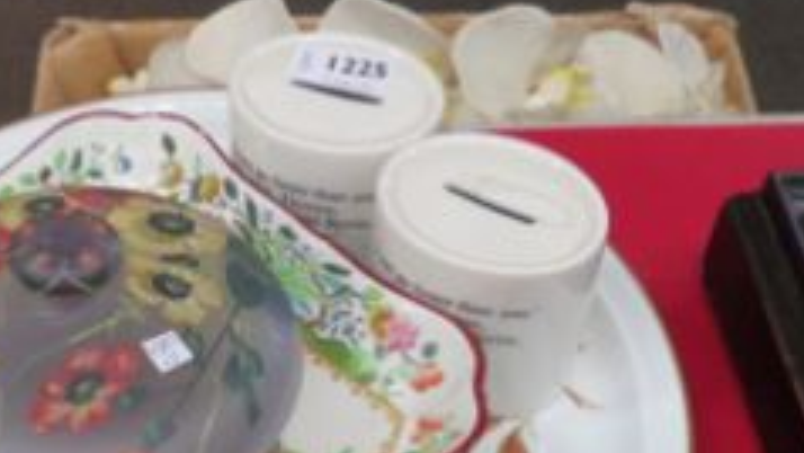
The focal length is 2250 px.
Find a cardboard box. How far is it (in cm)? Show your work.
Pixel: (133, 45)
Edge pixels: (38, 59), (734, 38)
Span in pixels = sqrt((734 - 38)^2 + (59 - 38)^2) = 696 px
True span ≈ 37.8 cm
Depth = focal length * true span / span in pixels = 2250 * 37.8 / 696 = 122.2 cm
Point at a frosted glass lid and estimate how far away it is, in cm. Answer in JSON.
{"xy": [76, 366], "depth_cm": 70.3}
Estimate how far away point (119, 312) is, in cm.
71.1
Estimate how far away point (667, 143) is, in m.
0.922
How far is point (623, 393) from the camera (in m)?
0.811
